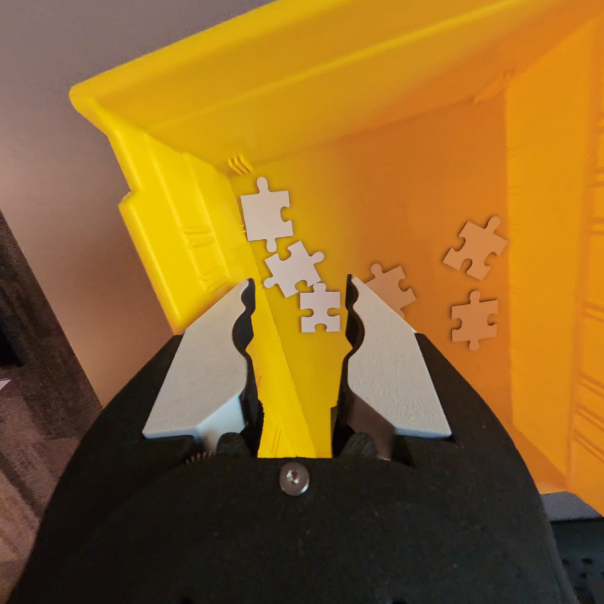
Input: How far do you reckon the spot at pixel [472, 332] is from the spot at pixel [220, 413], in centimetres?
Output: Roughly 20.8 centimetres.
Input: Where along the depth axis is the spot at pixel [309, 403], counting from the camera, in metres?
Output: It's roughly 0.232 metres from the lens.
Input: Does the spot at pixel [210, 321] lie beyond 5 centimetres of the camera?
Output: Yes
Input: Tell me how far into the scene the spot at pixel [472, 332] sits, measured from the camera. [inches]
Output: The depth is 8.0 inches.
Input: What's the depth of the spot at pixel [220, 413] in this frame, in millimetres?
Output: 67 millimetres or so.
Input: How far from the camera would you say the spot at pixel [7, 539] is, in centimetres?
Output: Roughly 148.4 centimetres.
